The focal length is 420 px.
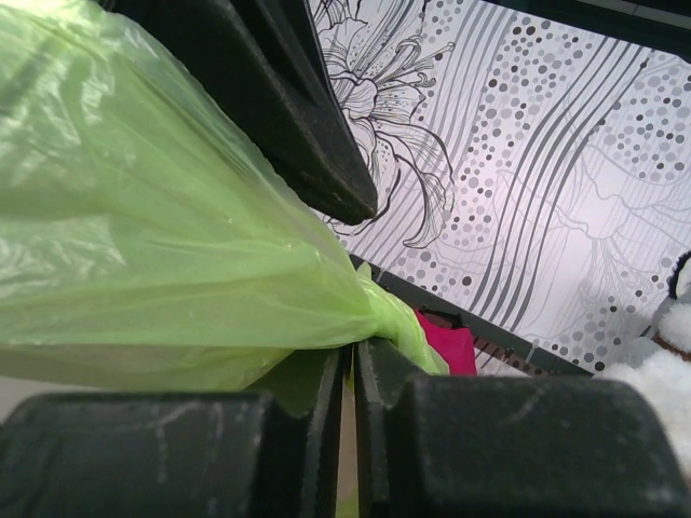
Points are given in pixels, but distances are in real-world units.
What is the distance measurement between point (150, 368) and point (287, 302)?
32 mm

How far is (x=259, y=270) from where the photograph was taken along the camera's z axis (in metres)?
0.09

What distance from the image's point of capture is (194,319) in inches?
3.57

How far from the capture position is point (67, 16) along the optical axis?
8.5cm

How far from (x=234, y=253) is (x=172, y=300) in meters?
0.02

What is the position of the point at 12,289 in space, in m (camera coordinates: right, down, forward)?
(-0.065, 0.005, 0.080)

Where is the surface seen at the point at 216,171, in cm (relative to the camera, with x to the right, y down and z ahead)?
(-3.0, -2.1, 9.6)

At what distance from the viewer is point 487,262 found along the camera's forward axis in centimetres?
69.6

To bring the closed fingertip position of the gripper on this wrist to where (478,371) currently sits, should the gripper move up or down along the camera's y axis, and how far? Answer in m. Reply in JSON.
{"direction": "down", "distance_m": 0.156}

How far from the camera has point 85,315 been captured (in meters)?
0.08

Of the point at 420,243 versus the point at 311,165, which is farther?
the point at 420,243

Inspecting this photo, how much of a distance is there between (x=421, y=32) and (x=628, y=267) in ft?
1.74

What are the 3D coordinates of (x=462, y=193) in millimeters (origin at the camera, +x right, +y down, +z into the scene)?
(196, -121, 714)

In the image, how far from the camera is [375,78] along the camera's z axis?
77.3 centimetres

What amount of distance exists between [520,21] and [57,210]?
2.687ft

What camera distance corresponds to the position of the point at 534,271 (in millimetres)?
673

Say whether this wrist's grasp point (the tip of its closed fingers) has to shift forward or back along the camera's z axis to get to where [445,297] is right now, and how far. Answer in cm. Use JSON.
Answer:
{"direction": "forward", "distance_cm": 56.2}

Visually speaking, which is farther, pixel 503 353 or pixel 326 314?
pixel 503 353

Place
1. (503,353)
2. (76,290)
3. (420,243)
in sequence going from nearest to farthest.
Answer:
(76,290)
(503,353)
(420,243)

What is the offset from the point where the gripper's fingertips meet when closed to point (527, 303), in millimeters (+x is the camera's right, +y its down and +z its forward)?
(290, 44, 524)

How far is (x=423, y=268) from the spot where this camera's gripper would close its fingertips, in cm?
59.2

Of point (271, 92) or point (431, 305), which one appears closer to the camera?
point (271, 92)

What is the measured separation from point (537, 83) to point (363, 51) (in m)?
0.32

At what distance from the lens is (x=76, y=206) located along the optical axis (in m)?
0.09

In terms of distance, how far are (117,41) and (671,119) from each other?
0.79 m

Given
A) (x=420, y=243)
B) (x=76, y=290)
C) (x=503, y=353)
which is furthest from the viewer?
(x=420, y=243)

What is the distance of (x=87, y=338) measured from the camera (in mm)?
82
